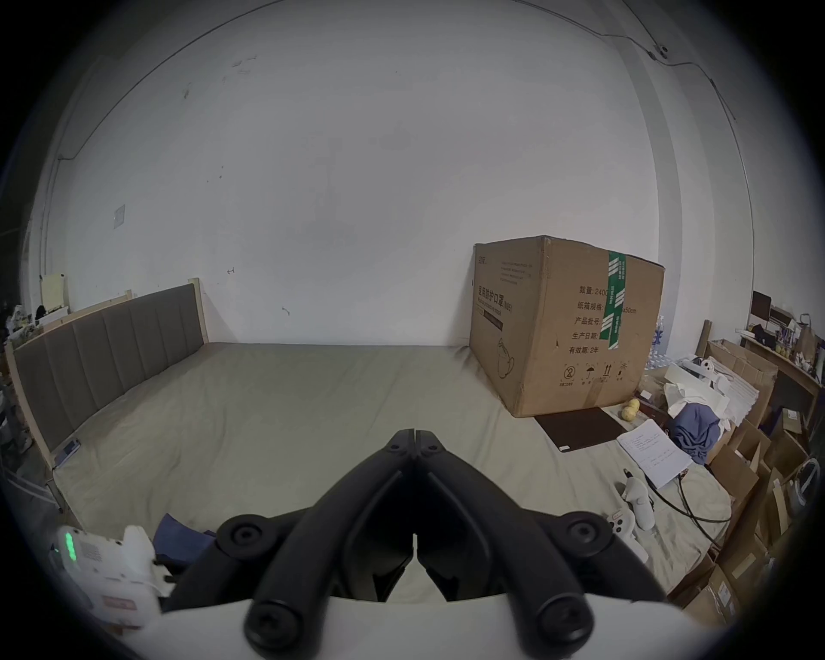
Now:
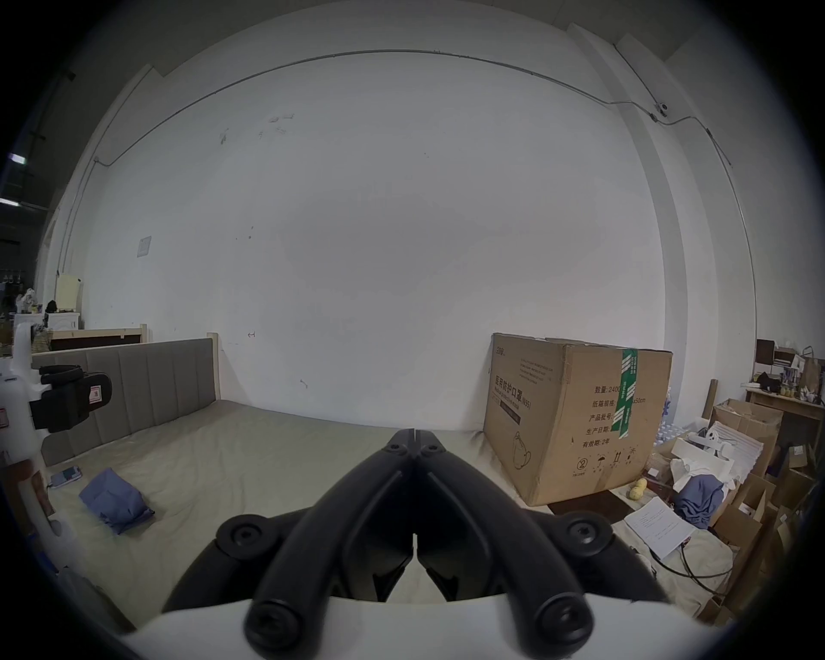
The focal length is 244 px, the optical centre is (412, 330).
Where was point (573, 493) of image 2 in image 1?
[561, 406]
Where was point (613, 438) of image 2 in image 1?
[602, 348]
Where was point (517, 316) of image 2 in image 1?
[499, 227]
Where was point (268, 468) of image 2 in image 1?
[251, 393]
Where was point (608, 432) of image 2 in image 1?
[596, 339]
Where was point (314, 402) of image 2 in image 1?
[298, 328]
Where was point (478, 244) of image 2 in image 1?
[455, 154]
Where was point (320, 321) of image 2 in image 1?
[296, 245]
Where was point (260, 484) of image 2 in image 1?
[242, 409]
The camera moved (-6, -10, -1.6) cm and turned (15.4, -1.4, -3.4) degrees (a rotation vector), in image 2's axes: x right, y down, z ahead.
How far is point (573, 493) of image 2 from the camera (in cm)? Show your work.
Same point in image 1: (561, 406)
Lens distortion: too large to triangulate
Depth by eye ≈ 54.6 cm
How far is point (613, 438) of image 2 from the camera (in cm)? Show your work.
Same point in image 1: (602, 348)
Lens distortion: too large to triangulate
Depth by eye ≈ 53.7 cm
